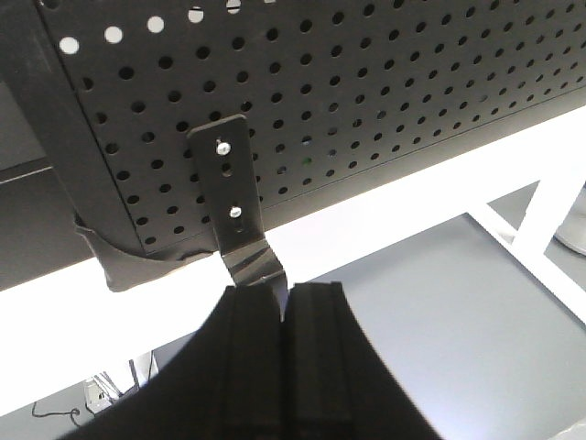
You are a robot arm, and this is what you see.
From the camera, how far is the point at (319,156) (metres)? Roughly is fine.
0.26
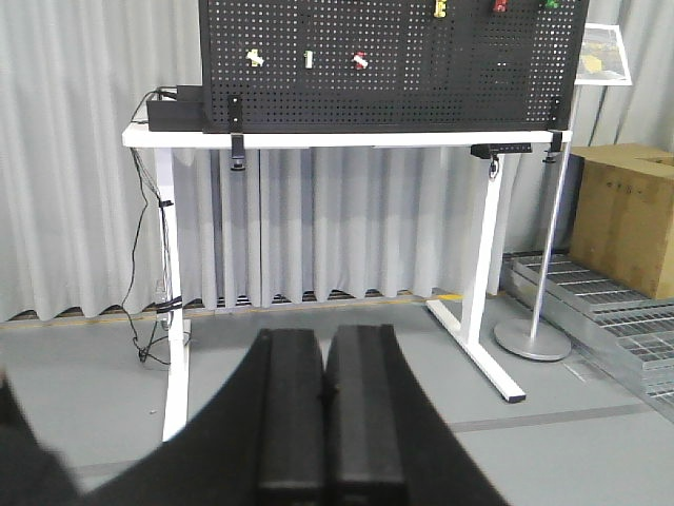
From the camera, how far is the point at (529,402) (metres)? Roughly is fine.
1.66
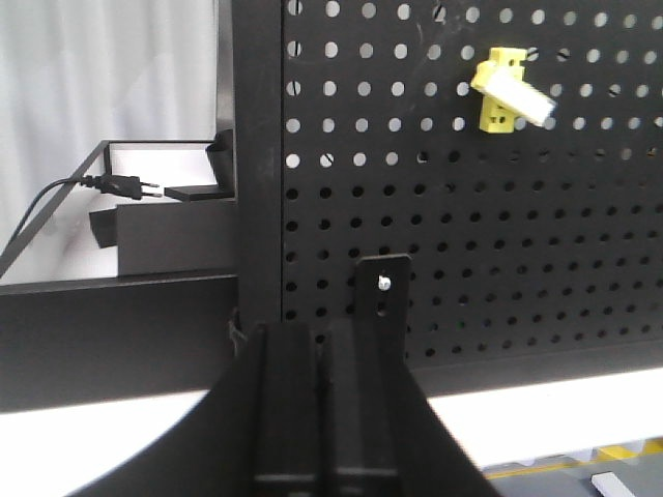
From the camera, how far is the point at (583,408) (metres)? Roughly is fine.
0.30
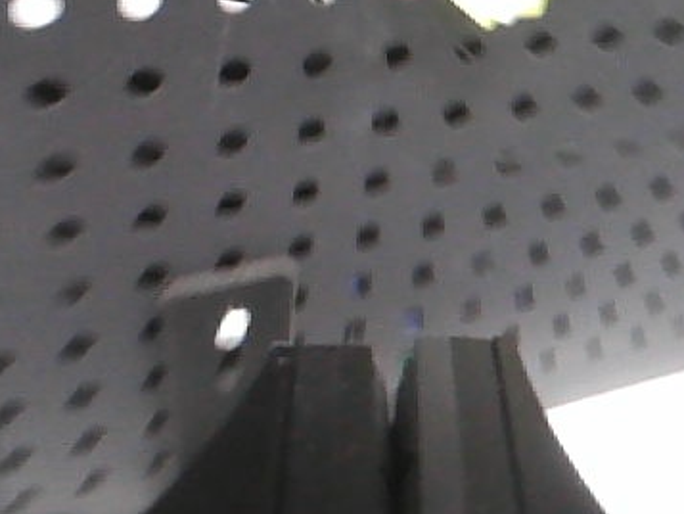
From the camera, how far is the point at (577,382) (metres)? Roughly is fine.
0.29
